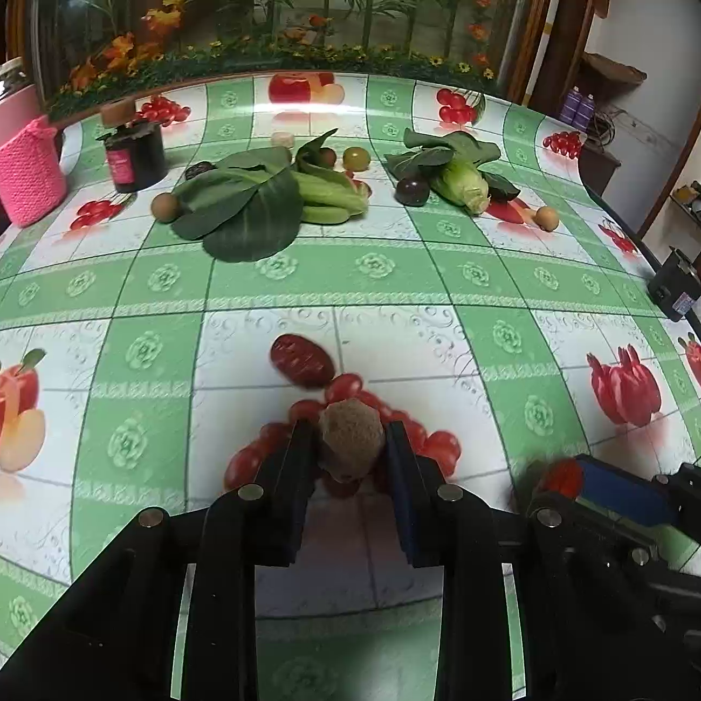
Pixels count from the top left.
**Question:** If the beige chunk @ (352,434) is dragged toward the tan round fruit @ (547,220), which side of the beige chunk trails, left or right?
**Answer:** left

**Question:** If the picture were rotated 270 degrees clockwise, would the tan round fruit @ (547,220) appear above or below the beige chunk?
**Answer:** above

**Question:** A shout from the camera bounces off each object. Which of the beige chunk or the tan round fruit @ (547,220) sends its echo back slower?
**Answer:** the tan round fruit

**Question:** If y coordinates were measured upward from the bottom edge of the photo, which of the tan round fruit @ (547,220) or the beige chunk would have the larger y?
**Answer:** the tan round fruit

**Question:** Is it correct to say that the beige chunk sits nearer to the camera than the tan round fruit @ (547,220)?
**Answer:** yes

